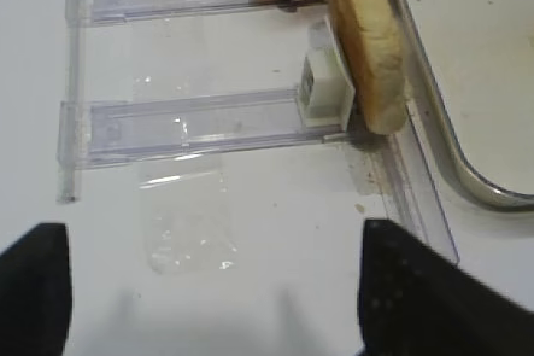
- I'm aiming for the tray at (481, 182): left or right from here? Tell me briefly.
- Looks like right.
- What advance is still needed to bring the fingertips level with the tray at (481, 182)? Tell me briefly.
- 14.8 cm.
